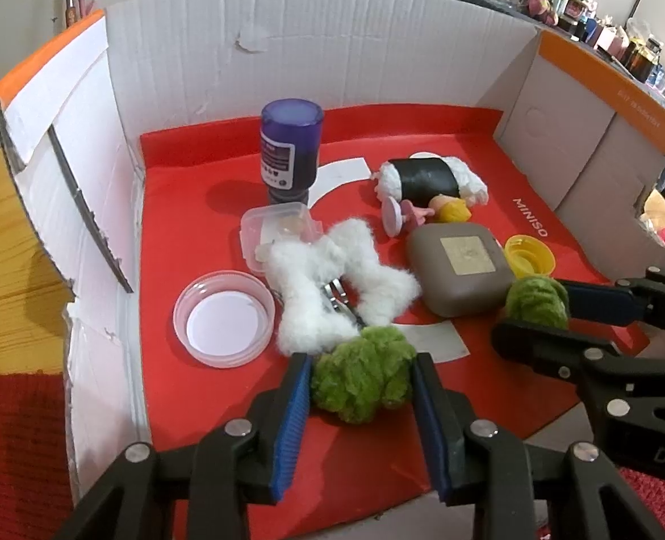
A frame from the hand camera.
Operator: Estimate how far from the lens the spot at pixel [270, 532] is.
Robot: Its depth is about 89 mm.
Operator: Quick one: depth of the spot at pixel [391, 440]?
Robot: Roughly 114 mm from the viewpoint.
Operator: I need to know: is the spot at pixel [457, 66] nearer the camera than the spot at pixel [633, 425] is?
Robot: no
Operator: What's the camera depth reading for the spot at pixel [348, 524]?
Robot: 93 mm, roughly.
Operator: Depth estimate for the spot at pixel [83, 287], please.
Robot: It's 98 mm away.
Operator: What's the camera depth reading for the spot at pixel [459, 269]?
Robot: Approximately 145 mm.
